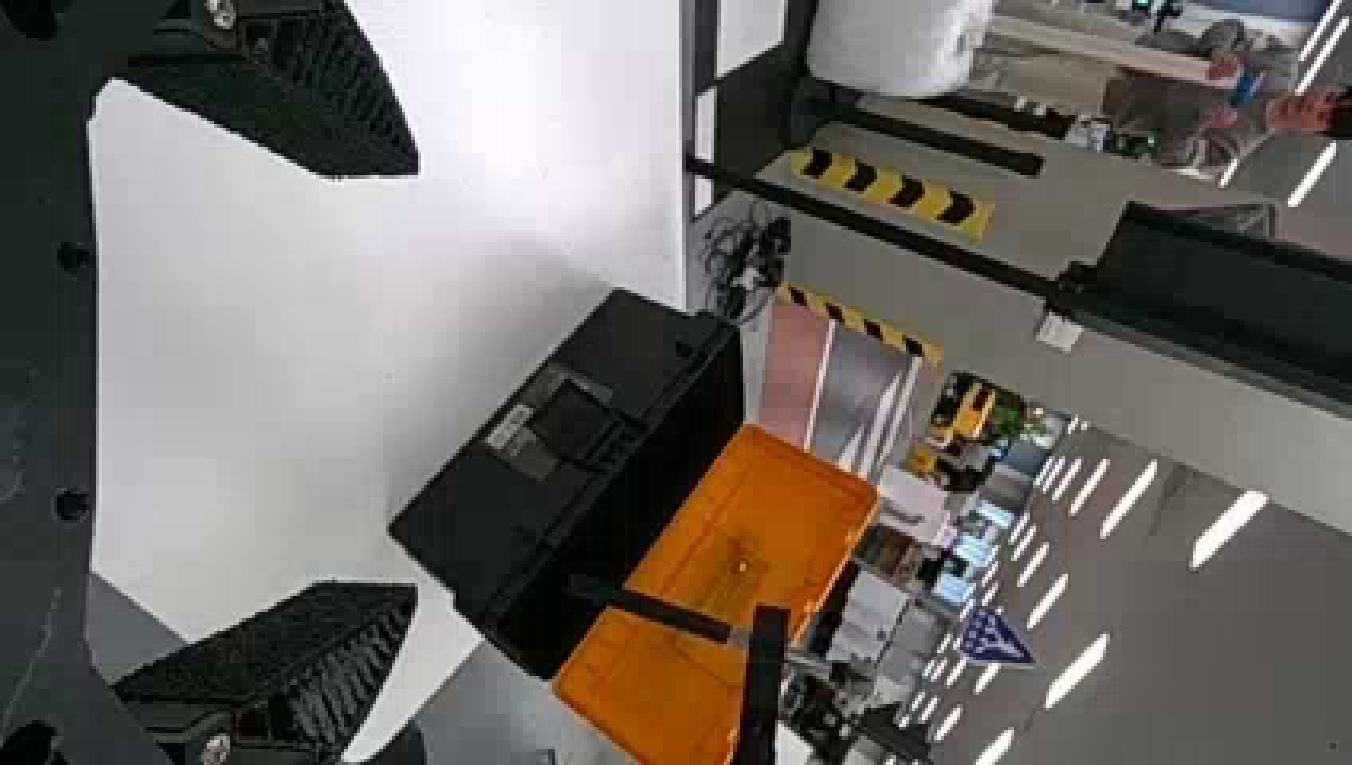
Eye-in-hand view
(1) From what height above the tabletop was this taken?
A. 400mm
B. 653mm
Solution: A
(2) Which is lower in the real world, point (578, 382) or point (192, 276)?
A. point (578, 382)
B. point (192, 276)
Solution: B
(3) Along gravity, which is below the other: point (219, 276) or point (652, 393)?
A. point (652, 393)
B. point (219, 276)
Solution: B
